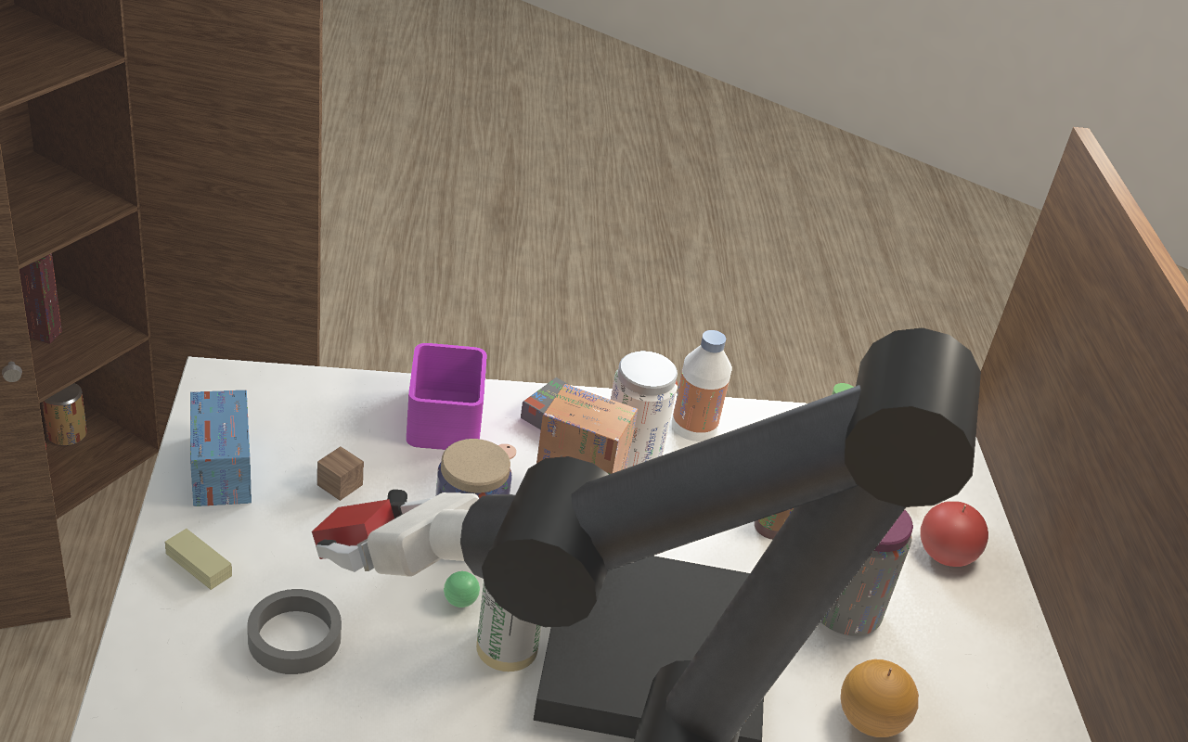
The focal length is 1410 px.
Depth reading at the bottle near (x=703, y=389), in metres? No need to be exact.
around 1.8 m
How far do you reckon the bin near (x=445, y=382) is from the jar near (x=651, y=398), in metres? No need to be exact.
around 0.3 m
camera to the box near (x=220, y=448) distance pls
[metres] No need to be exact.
around 1.6 m
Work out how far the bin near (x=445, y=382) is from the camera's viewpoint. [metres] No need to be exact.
around 1.8 m
